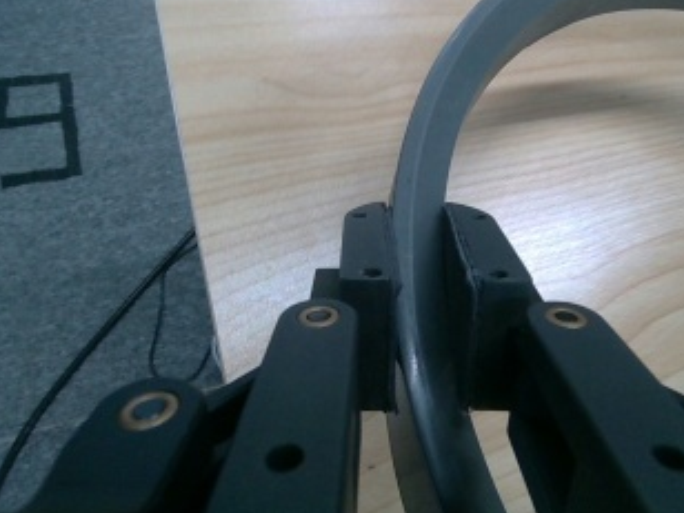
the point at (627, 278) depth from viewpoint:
6.6 inches
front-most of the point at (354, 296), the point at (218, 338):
the point at (354, 296)
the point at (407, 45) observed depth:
7.7 inches
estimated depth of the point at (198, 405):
2.5 inches
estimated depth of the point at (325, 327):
2.9 inches
